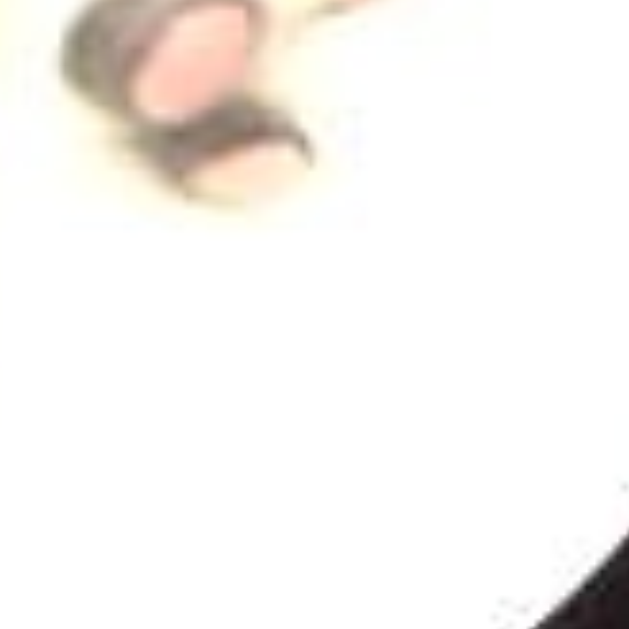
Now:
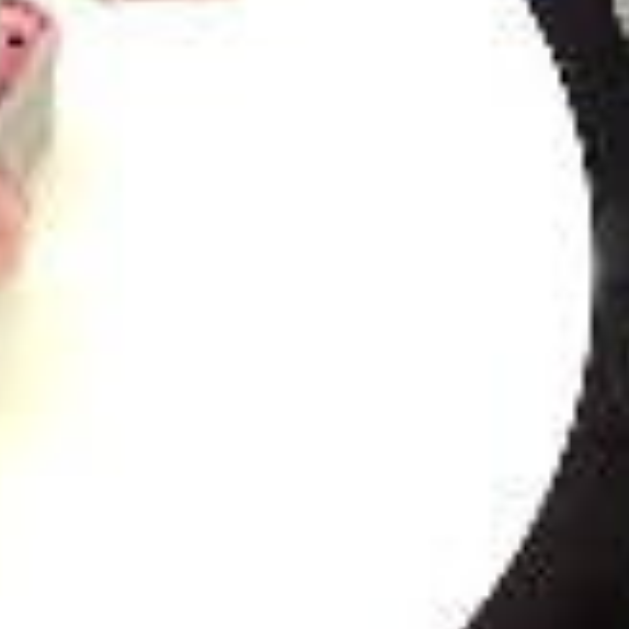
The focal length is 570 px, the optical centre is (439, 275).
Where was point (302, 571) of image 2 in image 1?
[322, 508]
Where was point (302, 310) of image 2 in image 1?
[322, 86]
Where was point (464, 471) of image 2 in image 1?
[599, 364]
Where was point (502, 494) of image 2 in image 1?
out of view
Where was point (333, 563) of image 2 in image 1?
[374, 498]
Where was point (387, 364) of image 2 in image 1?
[474, 181]
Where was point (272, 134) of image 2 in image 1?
out of view
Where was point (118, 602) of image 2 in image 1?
[44, 533]
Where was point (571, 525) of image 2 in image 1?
out of view
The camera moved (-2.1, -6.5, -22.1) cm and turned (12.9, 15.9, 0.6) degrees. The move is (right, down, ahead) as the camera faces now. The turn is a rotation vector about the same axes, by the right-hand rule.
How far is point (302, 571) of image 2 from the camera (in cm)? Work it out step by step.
In image 1: (322, 508)
Lens distortion: too large to triangulate
Depth by eye ≈ 46.1 cm
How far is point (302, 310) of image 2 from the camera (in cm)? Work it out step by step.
In image 1: (322, 86)
Lens distortion: too large to triangulate
Depth by eye ≈ 49.8 cm
